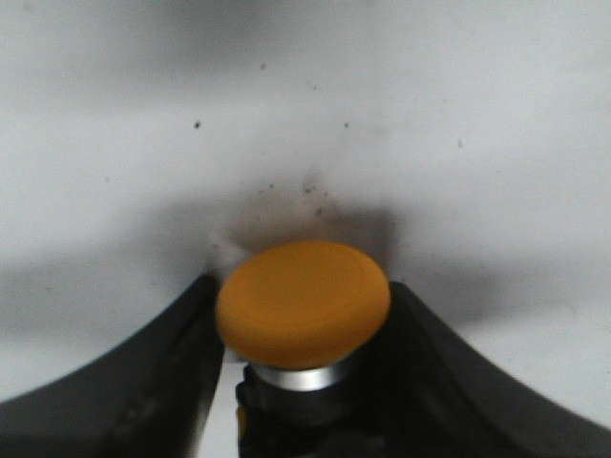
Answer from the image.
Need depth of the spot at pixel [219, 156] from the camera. around 10.5 centimeters
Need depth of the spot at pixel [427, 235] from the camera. around 12.2 centimeters
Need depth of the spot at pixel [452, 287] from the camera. around 12.9 centimeters
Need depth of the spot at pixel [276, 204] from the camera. around 11.2 centimeters
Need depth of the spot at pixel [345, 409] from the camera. around 10.2 centimeters
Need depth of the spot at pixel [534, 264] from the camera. around 13.0 centimeters
